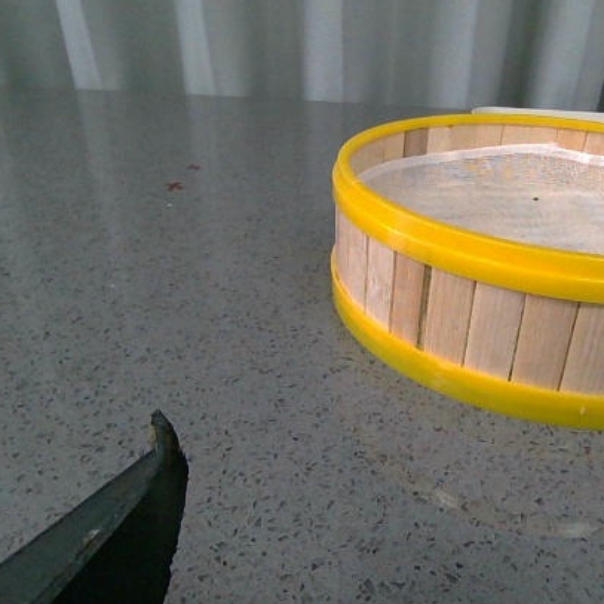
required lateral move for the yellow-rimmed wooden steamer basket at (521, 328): Right
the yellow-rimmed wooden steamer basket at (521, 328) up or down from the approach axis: Down
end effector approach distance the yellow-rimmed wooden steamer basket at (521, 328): 100 mm
